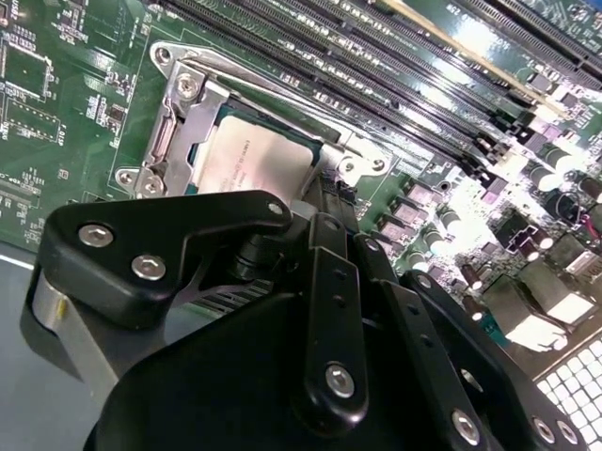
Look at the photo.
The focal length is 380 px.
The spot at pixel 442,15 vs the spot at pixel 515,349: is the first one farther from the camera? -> nope
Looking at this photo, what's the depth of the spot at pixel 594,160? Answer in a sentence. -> I'd estimate 0.157 m.
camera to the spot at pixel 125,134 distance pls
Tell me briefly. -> Somewhere near 0.153 m.
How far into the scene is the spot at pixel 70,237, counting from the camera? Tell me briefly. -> Maybe 0.068 m.
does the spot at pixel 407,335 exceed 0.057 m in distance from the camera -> yep
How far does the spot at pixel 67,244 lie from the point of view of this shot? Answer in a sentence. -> That's 0.067 m.
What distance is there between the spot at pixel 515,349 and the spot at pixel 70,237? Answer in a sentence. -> I get 0.208 m.
